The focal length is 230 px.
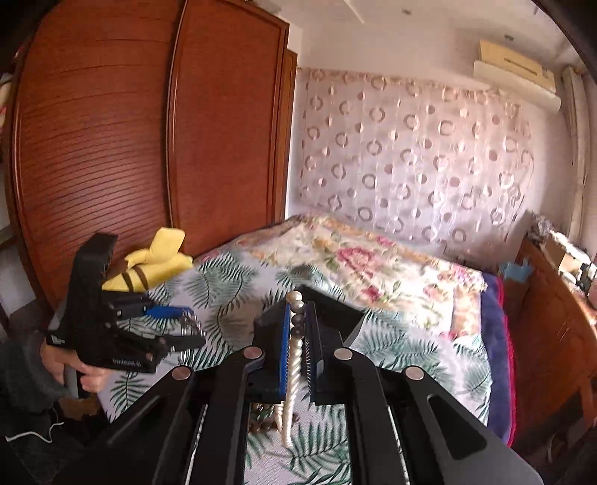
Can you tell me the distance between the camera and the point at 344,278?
102.0cm

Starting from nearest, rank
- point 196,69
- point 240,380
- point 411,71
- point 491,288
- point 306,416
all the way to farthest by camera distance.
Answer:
point 240,380, point 306,416, point 196,69, point 491,288, point 411,71

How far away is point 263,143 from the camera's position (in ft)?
4.094

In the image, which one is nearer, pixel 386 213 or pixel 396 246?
pixel 396 246

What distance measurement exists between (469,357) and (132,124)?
1.223m

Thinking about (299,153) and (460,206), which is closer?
(460,206)

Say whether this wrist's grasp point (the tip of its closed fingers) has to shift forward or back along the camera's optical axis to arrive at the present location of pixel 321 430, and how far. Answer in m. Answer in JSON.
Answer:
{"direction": "forward", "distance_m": 0.092}

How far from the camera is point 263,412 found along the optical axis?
0.229 metres

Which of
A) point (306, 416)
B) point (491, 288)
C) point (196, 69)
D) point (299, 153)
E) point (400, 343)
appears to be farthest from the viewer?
point (299, 153)

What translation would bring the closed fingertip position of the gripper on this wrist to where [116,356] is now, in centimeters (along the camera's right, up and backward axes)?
(-15.4, -5.2, -0.3)

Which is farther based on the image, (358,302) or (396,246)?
(396,246)

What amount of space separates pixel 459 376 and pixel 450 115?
1.974 m

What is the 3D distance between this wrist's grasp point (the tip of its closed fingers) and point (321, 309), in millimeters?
278

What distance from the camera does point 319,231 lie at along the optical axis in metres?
1.418

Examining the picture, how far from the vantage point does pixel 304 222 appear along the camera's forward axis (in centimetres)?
146.8

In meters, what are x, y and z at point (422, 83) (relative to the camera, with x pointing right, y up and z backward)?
(1.066, 1.431, -1.342)

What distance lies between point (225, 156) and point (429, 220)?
67.74 inches

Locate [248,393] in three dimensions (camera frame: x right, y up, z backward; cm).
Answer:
(-1.6, -4.7, -6.5)

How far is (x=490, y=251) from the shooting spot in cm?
150.5

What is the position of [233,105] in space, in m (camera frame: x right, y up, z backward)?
(-0.326, 0.735, -0.955)

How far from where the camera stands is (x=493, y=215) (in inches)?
55.14

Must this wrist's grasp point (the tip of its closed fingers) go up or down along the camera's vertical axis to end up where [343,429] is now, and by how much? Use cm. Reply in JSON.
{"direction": "down", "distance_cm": 18.8}

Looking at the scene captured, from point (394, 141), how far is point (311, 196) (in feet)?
3.383

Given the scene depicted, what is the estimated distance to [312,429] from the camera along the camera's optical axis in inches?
8.75

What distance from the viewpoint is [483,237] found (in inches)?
59.82

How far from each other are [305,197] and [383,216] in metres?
0.848

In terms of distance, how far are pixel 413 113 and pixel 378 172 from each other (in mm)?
648
